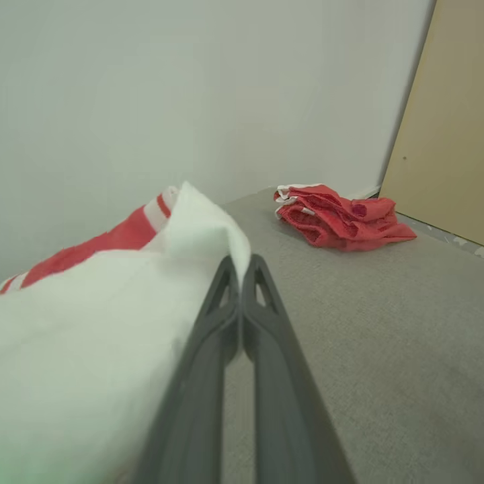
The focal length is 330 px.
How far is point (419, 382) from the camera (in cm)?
26.5
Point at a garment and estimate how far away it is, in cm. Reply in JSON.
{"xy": [345, 224], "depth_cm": 40.3}
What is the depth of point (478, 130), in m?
1.012
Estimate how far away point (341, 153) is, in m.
0.999
